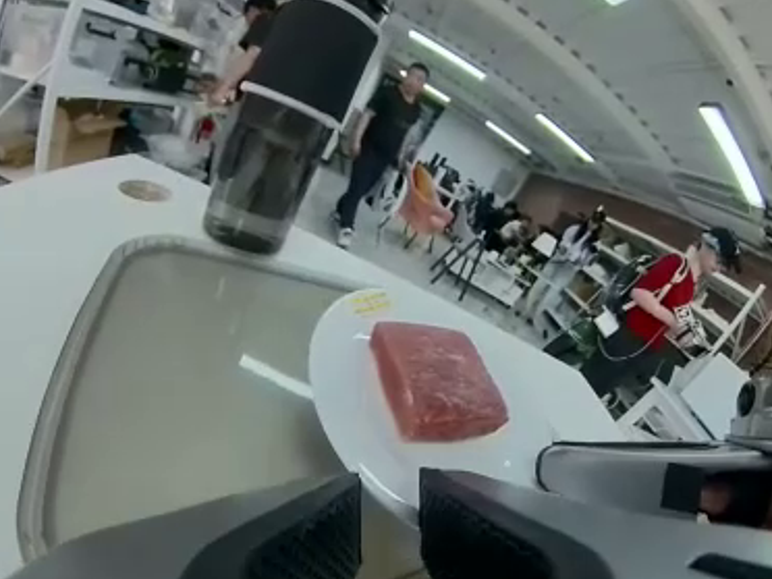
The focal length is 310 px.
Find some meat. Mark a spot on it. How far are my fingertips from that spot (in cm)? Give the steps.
Where the fingertips would meet: pixel (412, 458), depth ≈ 11.0 cm
Meat: pixel (436, 384), depth ≈ 14.2 cm
Ahead = object depth - fingertip depth = 14.2 - 11.0 = 3.2 cm
Right of the fingertips ≈ 1.3 cm
Down from the fingertips ≈ -2.0 cm
Total distance = √(ahead² + right² + down²) = √(3.2² + 1.3² + (-2.0)²) = 4.0 cm
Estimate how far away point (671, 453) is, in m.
0.100
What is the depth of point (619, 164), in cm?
397.7
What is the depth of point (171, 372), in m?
0.143
